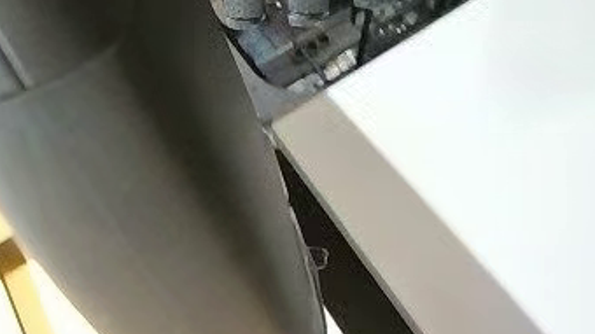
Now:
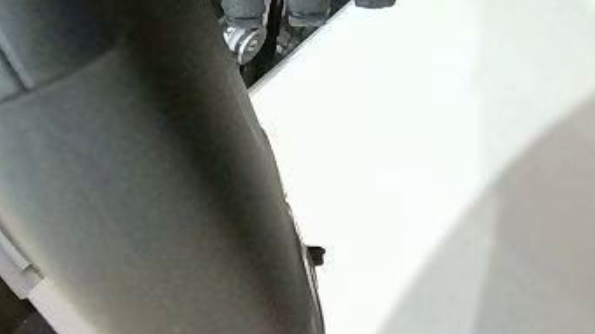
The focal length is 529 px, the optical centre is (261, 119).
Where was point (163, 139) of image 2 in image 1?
on the gripper
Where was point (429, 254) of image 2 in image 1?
out of view
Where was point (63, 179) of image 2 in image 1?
on the gripper
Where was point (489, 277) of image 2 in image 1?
out of view
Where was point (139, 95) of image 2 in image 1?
on the gripper
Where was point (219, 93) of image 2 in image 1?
on the gripper
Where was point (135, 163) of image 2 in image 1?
on the gripper
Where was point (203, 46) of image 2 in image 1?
on the gripper
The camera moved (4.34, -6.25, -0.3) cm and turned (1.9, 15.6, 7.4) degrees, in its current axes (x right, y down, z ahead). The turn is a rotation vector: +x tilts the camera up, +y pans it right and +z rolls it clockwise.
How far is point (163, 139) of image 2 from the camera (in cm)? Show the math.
In image 1: it moves with the camera, so can't triangulate
Depth by eye: about 6.1 cm
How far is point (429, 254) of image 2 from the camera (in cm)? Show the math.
In image 1: out of view, so can't triangulate
Depth by eye: about 31.3 cm
